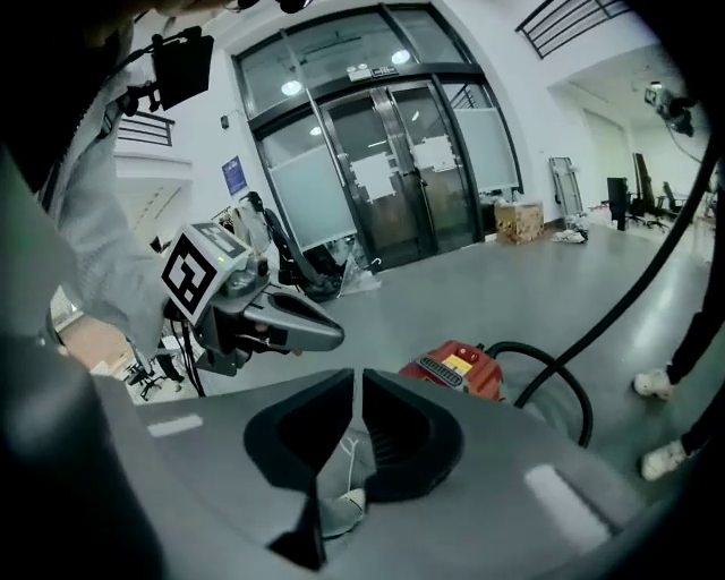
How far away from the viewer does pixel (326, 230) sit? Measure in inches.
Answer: It's 93.3 inches away.
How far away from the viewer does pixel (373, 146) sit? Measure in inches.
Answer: It's 74.2 inches away.
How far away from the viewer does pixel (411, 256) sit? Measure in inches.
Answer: It's 96.1 inches away.
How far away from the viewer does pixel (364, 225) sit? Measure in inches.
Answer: It's 90.4 inches away.
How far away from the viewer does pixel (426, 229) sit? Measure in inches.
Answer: It's 89.9 inches away.
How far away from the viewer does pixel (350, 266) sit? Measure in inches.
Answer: It's 87.5 inches away.
